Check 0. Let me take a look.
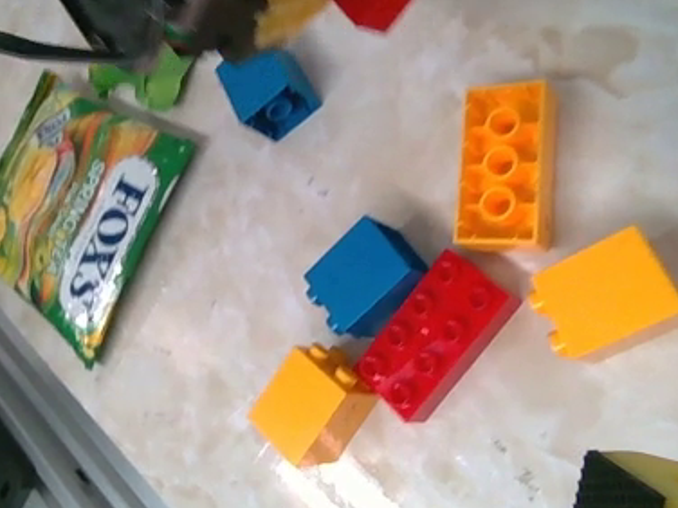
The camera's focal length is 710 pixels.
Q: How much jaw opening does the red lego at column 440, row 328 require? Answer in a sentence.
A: For the red lego at column 440, row 328, the width is 34 mm.
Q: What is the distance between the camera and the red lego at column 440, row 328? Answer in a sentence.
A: The red lego at column 440, row 328 lies at roughly 271 mm from the camera.
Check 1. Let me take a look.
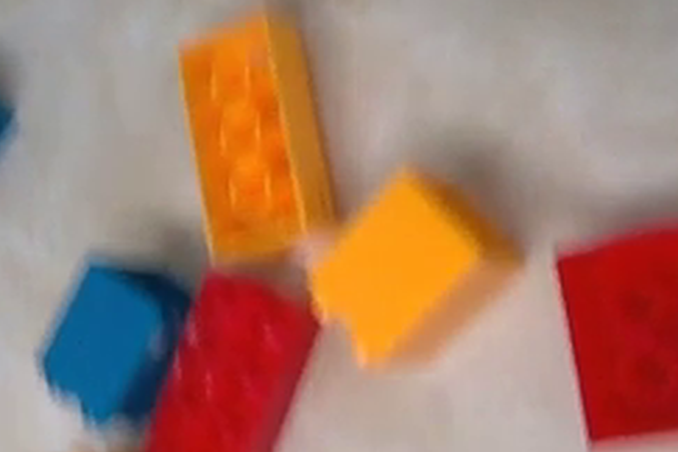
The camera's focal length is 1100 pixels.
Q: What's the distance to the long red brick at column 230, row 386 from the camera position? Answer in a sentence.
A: The distance from the camera to the long red brick at column 230, row 386 is 303 mm.
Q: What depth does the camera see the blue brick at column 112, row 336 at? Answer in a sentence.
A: In camera coordinates, the blue brick at column 112, row 336 has a depth of 310 mm.
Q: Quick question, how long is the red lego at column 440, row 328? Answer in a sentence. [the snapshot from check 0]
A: In the real world, the longest dimension of the red lego at column 440, row 328 is about 63 mm.
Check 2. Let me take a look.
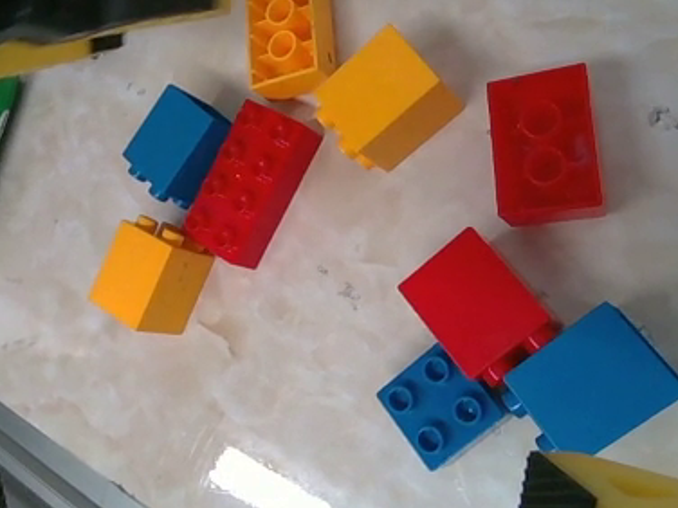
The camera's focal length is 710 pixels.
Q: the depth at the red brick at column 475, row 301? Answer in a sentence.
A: Measured from the camera, the red brick at column 475, row 301 is 222 mm away.
